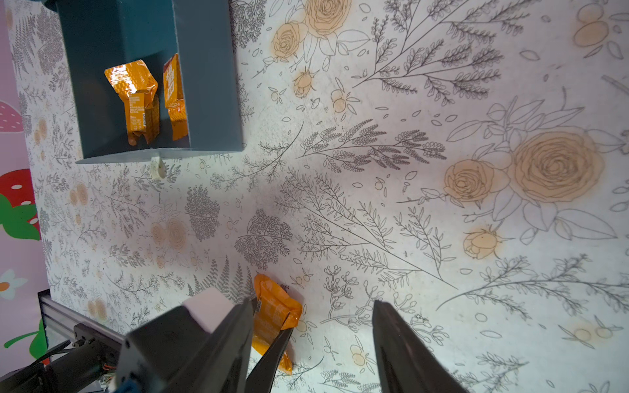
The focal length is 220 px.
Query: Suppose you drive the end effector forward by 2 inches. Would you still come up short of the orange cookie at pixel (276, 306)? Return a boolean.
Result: True
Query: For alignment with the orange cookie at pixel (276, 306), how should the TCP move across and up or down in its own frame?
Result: Left: 1.3 inches / down: 3.5 inches
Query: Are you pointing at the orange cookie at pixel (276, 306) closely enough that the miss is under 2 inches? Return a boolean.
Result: False
